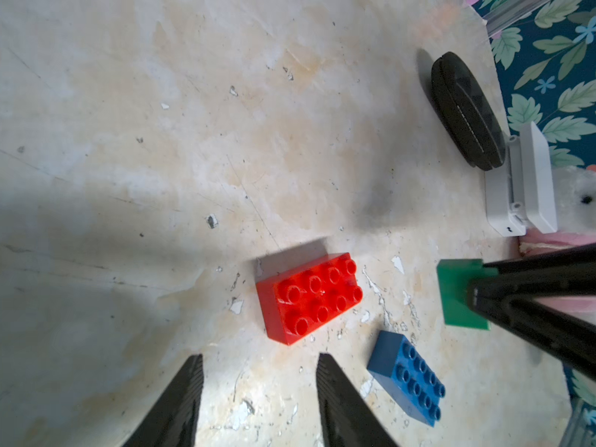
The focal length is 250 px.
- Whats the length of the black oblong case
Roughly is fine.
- Approx. 160 millimeters
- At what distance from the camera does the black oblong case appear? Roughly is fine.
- Approx. 302 millimeters
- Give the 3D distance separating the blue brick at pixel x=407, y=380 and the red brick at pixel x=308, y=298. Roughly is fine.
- Approx. 101 millimeters
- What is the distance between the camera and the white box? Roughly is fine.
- Approx. 351 millimeters
